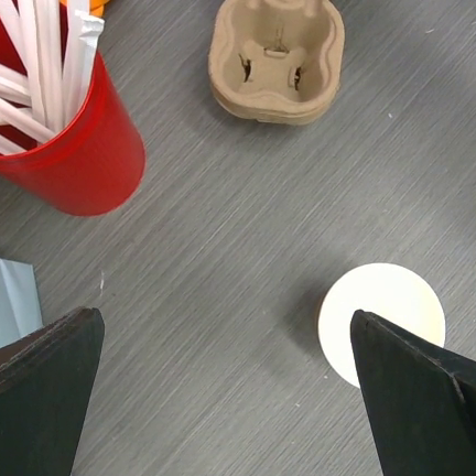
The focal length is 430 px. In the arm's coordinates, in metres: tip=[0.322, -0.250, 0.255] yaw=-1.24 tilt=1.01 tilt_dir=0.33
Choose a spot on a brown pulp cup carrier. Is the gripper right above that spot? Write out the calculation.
Brown pulp cup carrier: pixel (274, 61)
Going straight down, the gripper lands at: (230, 321)
Offset right in the picture ≈ 0.041 m
Offset up in the picture ≈ 0.230 m
Picture right, in the arm's axes = (cos(yaw), sin(yaw)) = (cos(-1.24), sin(-1.24)) = (0.325, -0.946)
Picture up, in the arm's axes = (-sin(yaw), cos(yaw)) = (0.946, 0.325)
Move = offset right × picture right + offset up × picture up = 0.041 × (0.325, -0.946) + 0.230 × (0.946, 0.325) = (0.231, 0.036) m
Target = tip + move = (0.322, -0.250) + (0.231, 0.036) = (0.553, -0.214) m
Distance to move = √(0.231² + 0.036²) = 0.234 m
Lined up (within 0.02 m)? 0.234 ≥ 0.02, so no
